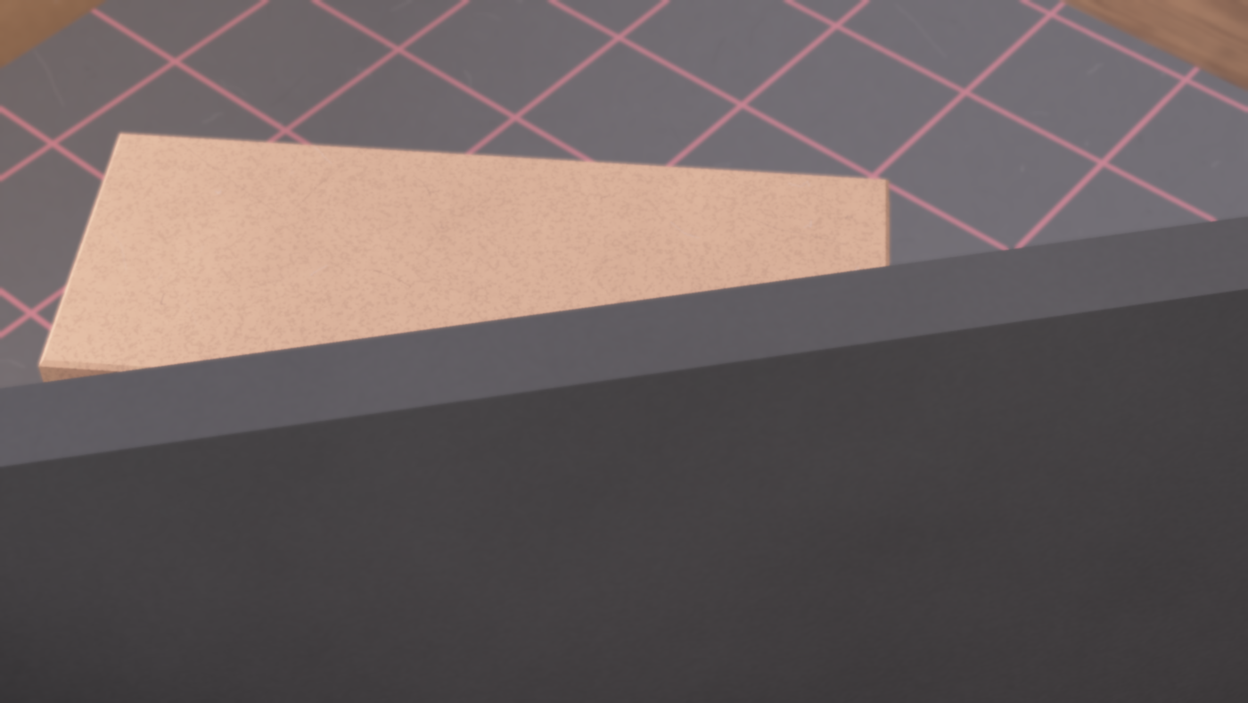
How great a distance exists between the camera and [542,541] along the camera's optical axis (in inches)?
8.07

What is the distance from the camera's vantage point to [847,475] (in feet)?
0.677

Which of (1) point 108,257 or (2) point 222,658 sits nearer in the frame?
(2) point 222,658

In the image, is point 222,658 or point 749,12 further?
point 749,12

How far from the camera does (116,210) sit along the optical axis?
387 millimetres

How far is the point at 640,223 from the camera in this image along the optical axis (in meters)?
0.386

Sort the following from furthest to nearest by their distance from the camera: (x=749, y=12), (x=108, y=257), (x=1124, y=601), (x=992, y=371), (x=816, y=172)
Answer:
(x=749, y=12)
(x=816, y=172)
(x=108, y=257)
(x=1124, y=601)
(x=992, y=371)

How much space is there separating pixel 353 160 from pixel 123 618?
0.670 feet

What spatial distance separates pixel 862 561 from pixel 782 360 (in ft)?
0.114

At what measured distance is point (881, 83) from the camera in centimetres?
54.8

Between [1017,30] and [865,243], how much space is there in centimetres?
20.0

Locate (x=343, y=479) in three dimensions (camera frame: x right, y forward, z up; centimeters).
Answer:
(-2.5, 19.2, -1.2)

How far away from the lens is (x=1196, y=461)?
8.51 inches

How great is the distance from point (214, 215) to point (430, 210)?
0.039 meters

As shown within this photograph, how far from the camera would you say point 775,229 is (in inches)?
15.15

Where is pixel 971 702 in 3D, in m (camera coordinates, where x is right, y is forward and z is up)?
(0.039, 0.243, -0.040)

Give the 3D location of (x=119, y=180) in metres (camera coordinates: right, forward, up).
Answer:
(-0.093, 0.392, 0.031)

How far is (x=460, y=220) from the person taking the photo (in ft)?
1.266

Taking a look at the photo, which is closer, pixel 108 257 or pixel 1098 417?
pixel 1098 417

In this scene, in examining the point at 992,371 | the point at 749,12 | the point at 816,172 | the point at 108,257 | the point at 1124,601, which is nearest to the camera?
the point at 992,371

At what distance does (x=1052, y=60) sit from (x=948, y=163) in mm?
50

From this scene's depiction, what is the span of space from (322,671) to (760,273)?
7.03 inches

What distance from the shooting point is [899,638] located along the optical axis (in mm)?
230
